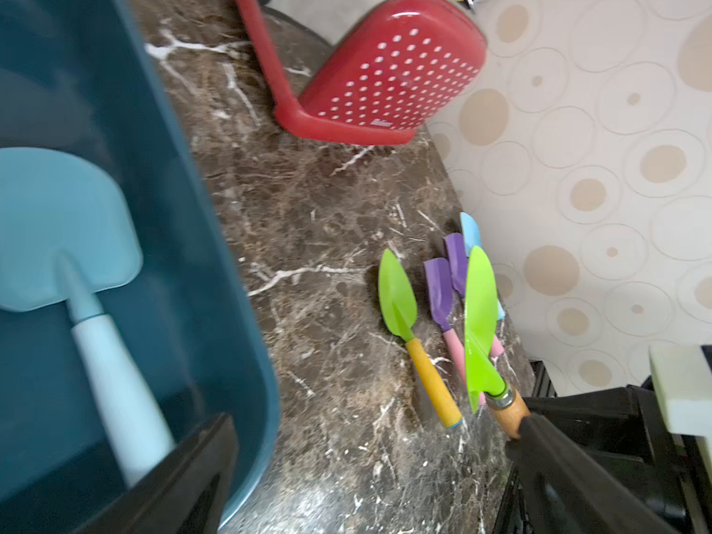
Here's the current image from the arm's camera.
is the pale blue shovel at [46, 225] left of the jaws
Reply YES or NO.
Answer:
YES.
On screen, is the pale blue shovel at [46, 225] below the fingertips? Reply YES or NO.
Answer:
NO.
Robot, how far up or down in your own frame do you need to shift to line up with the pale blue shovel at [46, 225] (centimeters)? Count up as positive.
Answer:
+1.9
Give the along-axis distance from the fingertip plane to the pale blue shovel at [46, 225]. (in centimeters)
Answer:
10.7
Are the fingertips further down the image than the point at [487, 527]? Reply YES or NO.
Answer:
NO.
